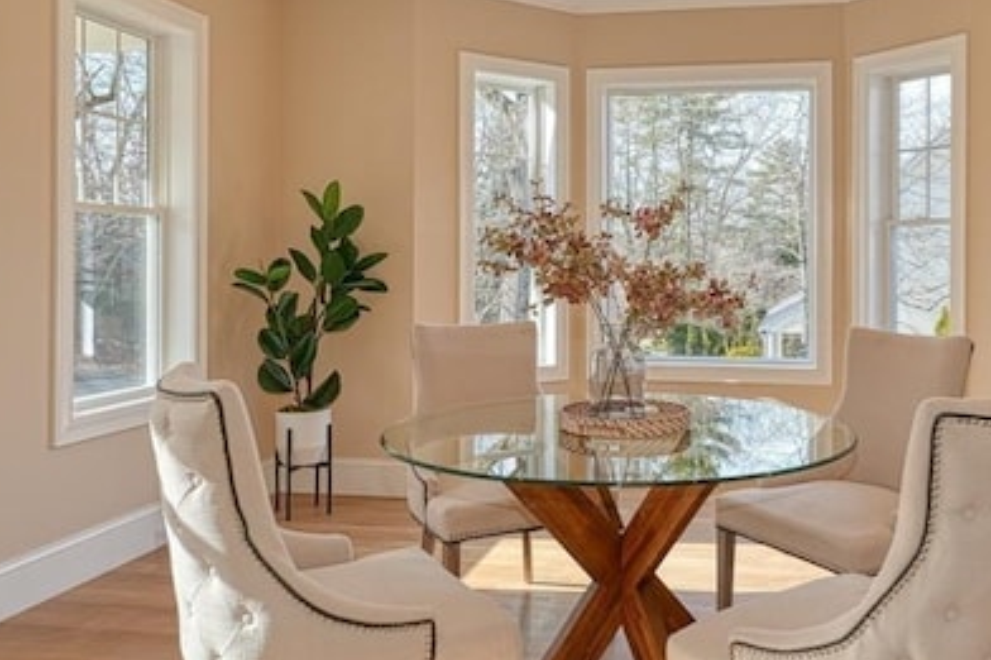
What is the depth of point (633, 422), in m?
2.512
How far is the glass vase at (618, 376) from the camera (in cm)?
264.5
